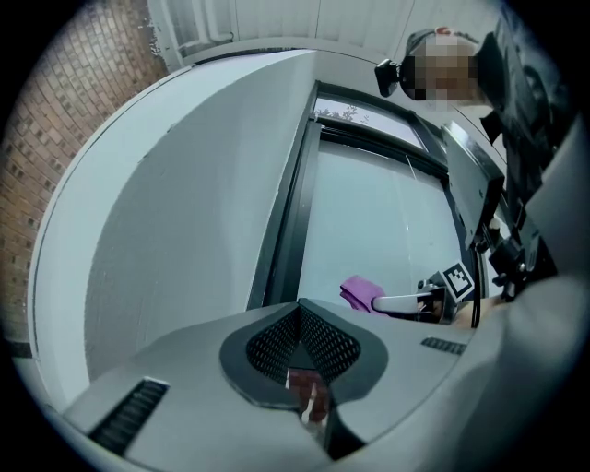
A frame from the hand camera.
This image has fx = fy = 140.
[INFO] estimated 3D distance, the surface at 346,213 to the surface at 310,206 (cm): 16.6
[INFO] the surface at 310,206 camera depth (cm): 36.9
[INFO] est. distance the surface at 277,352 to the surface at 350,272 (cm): 36.2
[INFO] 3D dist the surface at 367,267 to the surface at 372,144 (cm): 57.3
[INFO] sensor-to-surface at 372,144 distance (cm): 54.2
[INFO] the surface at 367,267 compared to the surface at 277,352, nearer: surface at 277,352
